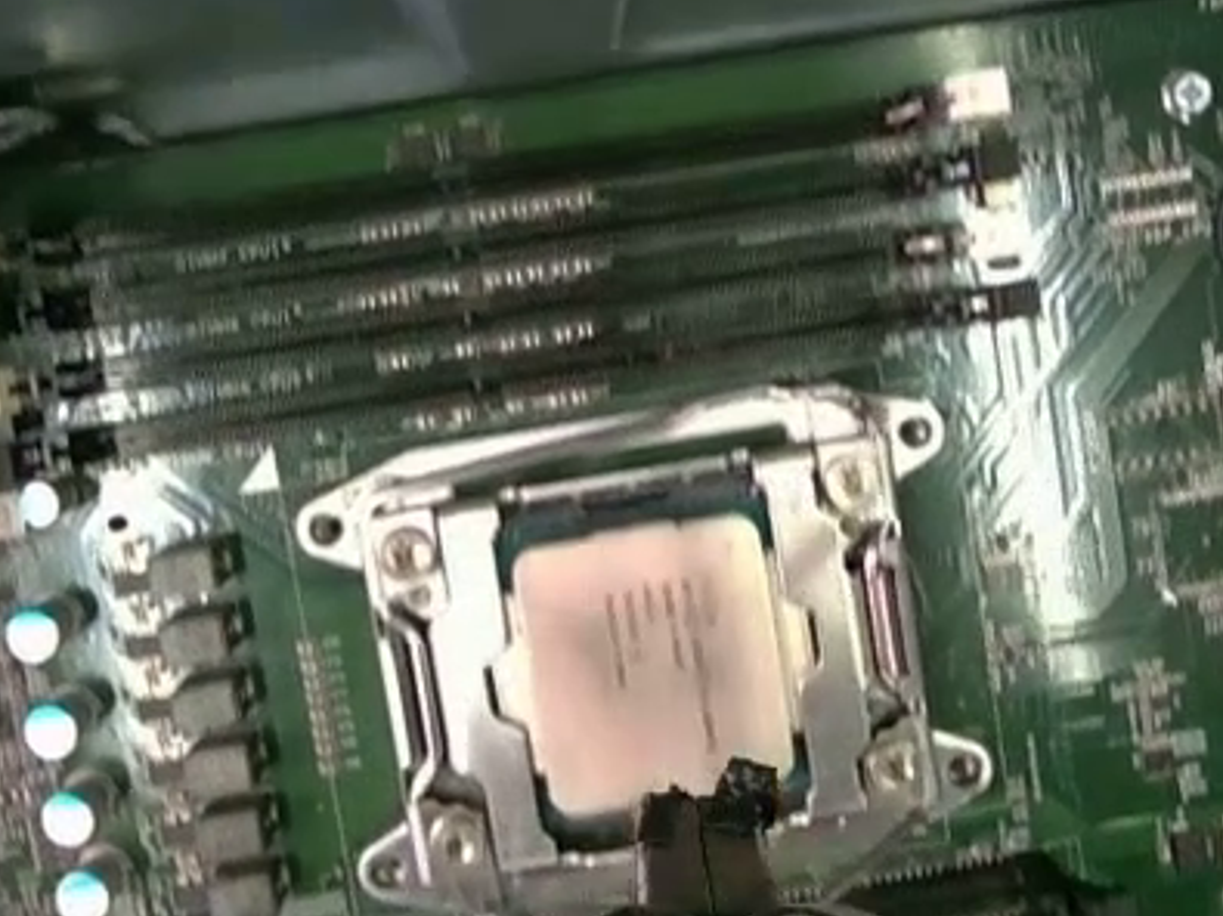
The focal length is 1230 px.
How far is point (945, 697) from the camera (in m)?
0.201
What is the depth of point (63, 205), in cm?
19.0
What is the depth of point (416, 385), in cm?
19.3
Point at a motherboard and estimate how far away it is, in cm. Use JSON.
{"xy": [205, 564], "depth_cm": 18.7}
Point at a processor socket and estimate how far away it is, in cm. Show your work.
Position in the image: (633, 601)
Endpoints: (392, 700), (911, 612)
Apparent size = √((911 − 392)² + (700 − 612)²) = 526 px
Actual size ≈ 8.3 cm
Distance = focal length × actual size ÷ apparent size = 1230 × 8.3 ÷ 526 = 19.4 cm
